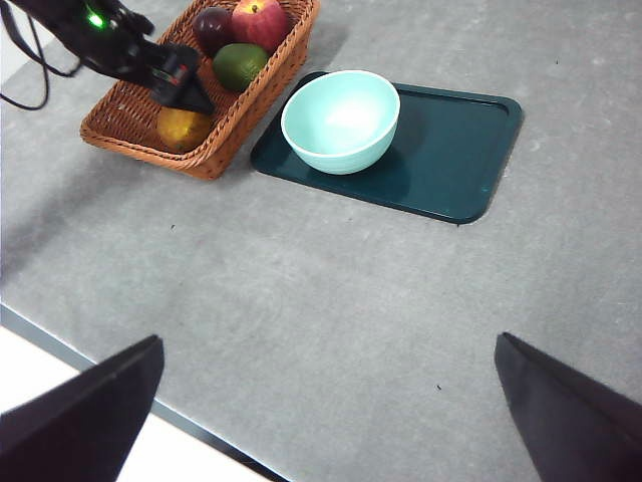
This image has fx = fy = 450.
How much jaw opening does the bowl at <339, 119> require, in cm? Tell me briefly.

In reality, the bowl at <339, 119> is 11.9 cm wide.

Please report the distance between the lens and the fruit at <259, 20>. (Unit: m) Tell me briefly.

From the viewpoint of this photo, the fruit at <259, 20> is 0.547 m away.

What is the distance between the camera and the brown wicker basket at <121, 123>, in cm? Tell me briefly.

Measured from the camera, the brown wicker basket at <121, 123> is 56.2 cm away.

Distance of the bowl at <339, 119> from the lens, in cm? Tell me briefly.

Measured from the camera, the bowl at <339, 119> is 50.4 cm away.

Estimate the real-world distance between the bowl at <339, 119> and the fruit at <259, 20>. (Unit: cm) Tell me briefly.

The 3D distance between the bowl at <339, 119> and the fruit at <259, 20> comes to 16.8 cm.

